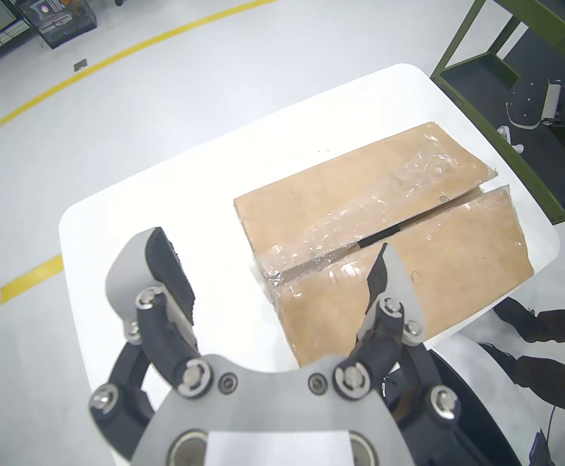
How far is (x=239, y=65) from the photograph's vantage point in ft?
4.513

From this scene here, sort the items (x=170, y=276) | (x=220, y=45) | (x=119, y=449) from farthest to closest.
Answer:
1. (x=220, y=45)
2. (x=170, y=276)
3. (x=119, y=449)

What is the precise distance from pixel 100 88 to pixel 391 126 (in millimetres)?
1926

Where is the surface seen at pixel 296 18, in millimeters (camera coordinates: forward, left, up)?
(1497, -165, 1640)

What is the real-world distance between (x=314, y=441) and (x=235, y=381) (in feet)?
0.084

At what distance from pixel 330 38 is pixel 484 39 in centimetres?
125.9

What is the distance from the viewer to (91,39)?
155.5 cm

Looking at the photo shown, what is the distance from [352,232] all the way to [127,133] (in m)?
1.566

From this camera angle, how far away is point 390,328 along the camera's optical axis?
0.251ft

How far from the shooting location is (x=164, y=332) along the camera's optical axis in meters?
0.070

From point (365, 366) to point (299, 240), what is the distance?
0.191 m

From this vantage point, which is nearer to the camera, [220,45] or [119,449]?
[119,449]

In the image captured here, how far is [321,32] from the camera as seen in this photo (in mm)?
1444

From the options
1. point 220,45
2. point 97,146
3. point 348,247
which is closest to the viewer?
point 348,247

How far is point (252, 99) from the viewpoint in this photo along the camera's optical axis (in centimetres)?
129.0

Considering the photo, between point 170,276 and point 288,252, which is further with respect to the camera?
point 288,252

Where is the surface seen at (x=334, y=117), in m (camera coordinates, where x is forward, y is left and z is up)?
(0.500, -0.144, 0.283)

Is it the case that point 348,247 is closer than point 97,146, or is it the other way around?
point 348,247

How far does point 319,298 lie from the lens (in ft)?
0.756

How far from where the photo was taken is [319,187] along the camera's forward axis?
0.272 metres

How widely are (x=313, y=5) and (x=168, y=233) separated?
7.185 ft

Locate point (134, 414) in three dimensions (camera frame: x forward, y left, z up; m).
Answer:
(0.061, 0.044, -0.056)

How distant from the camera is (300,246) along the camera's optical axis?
0.247 metres
